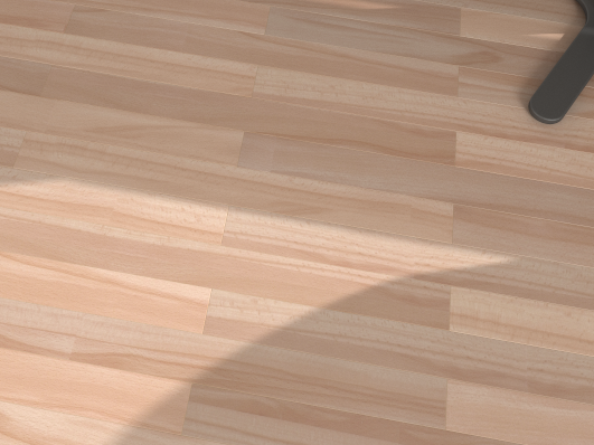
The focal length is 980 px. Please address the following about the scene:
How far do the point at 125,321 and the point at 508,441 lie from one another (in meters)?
0.65

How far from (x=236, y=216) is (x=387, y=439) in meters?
0.47

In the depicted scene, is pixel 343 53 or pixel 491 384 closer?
pixel 491 384

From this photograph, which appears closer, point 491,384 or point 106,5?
point 491,384

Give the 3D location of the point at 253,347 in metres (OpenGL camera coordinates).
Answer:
(-0.07, -0.21, -1.72)

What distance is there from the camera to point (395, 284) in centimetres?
180

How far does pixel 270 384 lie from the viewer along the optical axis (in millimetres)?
1687

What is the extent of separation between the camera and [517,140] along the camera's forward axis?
1.98 meters

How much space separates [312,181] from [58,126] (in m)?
0.51

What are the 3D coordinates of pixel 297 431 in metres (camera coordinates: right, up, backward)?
(0.00, -0.33, -1.65)

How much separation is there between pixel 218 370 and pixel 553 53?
1003 mm

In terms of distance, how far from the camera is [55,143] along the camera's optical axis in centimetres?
188

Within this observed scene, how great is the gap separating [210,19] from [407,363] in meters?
0.83

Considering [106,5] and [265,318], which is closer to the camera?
[265,318]

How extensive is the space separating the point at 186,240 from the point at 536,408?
65cm

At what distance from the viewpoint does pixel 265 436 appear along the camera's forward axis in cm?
164

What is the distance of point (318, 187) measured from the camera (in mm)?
1886

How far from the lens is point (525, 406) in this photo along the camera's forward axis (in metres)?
1.71

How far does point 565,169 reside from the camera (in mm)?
1960

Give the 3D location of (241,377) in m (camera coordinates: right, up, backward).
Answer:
(-0.09, -0.25, -1.69)

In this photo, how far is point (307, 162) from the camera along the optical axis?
1912 mm
